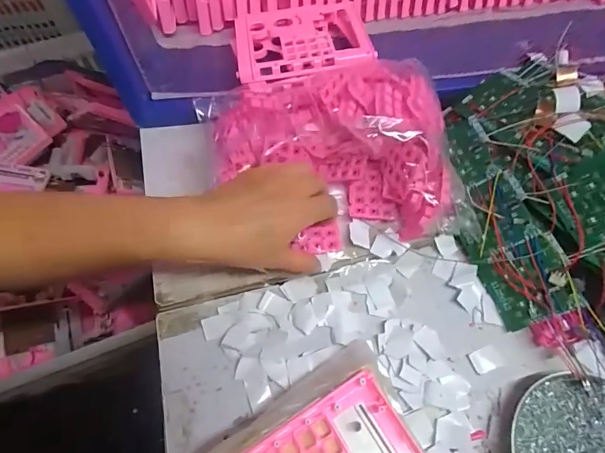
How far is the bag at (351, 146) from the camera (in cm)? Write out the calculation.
Opposite edges: (217, 157), (448, 157)
Actual span ≈ 23.8 cm
Apparent span = 448 − 217 = 231 px
Focal length ≈ 380 px
Distance = focal length × actual span / apparent span = 380 × 23.8 / 231 = 39.2 cm
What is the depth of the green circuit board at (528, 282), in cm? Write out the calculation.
Opposite edges: (489, 234), (527, 326)
Actual span ≈ 9.6 cm
Apparent span = √((527 − 489)² + (326 − 234)²) = 100 px
Distance = focal length × actual span / apparent span = 380 × 9.6 / 100 = 36.5 cm
